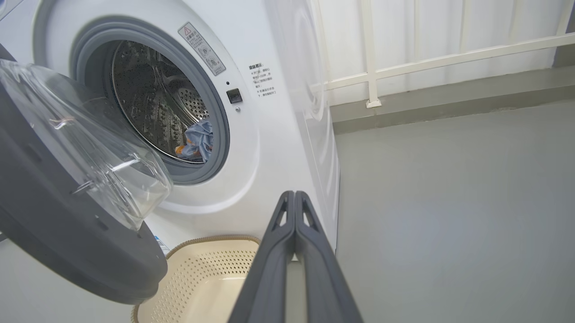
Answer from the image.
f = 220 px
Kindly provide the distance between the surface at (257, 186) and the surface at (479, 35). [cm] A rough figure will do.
106 cm.
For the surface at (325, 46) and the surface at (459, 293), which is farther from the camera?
The surface at (325, 46).
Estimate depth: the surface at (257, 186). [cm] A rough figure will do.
42 cm.
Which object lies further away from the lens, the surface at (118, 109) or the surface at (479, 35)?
The surface at (479, 35).
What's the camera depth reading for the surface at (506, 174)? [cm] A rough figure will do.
57 cm.
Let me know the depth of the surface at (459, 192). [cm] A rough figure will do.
57 cm.
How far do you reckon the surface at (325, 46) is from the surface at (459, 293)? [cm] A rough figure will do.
93 cm.
